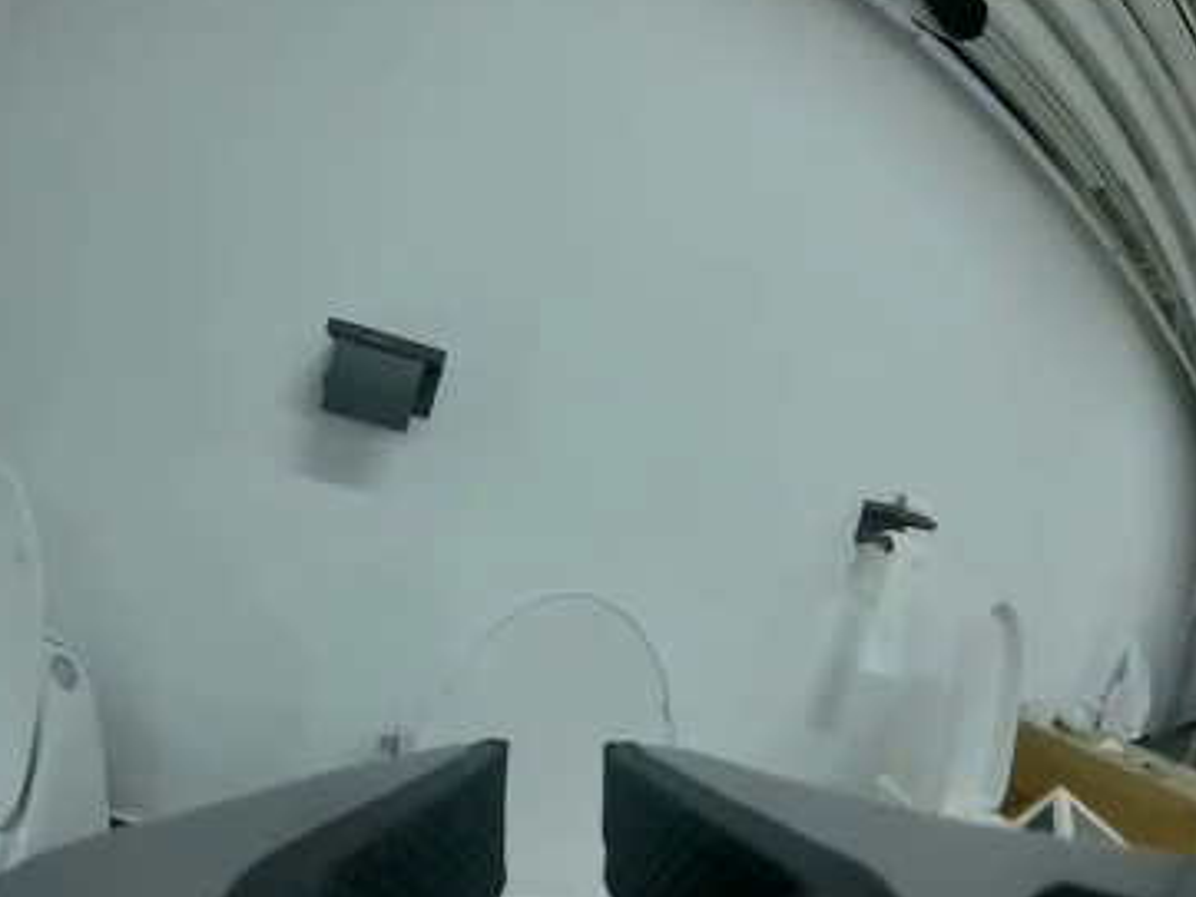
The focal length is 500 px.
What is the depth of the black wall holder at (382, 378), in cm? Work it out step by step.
Physical size ~ 12.8 cm
Edge pixels: (363, 422), (388, 336)
Size in the image = sqrt((388 - 363)**2 + (422 - 336)**2) = 90 px
Distance = focal length * physical size / size in the image = 500 * 12.8 / 90 = 71.1 cm
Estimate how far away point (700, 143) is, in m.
0.856
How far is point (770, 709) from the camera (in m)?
1.038
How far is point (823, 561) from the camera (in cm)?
102.8
